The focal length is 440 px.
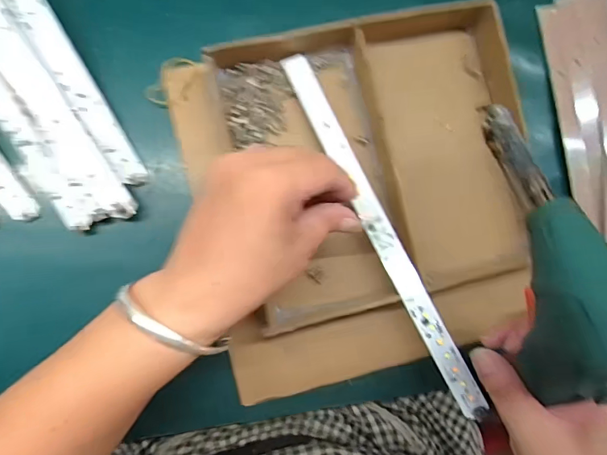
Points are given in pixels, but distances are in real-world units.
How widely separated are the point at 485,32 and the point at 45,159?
33.6 cm

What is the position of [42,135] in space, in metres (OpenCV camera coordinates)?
(-0.177, -0.063, 0.305)

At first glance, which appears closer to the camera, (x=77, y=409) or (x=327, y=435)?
(x=77, y=409)

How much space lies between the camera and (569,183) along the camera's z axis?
35.6 cm

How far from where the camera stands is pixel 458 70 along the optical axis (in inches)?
14.16

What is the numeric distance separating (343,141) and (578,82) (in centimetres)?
20.2

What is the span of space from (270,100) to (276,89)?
10 millimetres

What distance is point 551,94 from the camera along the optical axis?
0.360 meters

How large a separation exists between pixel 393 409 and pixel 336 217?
0.856 feet

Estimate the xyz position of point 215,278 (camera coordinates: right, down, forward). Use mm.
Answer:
(-43, 25, 220)

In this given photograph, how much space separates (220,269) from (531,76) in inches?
12.07

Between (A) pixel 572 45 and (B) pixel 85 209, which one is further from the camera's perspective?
(A) pixel 572 45

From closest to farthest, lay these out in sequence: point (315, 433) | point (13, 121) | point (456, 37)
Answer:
1. point (13, 121)
2. point (456, 37)
3. point (315, 433)

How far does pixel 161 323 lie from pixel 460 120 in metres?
0.288

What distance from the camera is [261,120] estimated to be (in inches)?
12.95

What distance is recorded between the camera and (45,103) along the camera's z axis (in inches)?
11.75

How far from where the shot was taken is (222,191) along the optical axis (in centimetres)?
22.0

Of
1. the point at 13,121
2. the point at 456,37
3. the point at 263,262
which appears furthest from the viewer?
the point at 456,37

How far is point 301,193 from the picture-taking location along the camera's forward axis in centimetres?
22.7

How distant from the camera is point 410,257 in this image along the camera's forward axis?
0.312 m

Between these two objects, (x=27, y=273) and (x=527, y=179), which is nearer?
(x=527, y=179)

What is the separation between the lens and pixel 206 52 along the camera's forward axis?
0.309 metres

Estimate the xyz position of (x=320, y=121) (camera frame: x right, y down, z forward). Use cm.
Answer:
(1.3, -8.0, 32.7)
